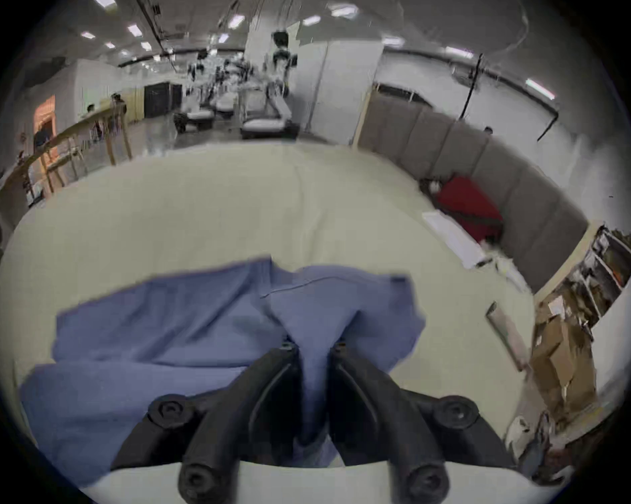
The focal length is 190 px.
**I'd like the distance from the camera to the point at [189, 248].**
That's 9 inches.

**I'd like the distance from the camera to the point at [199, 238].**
That's 10 inches.

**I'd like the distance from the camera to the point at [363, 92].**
That's 73 inches.

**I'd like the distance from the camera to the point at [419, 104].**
That's 23 inches.

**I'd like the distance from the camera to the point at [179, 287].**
That's 7 inches.

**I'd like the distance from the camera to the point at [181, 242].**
That's 9 inches.

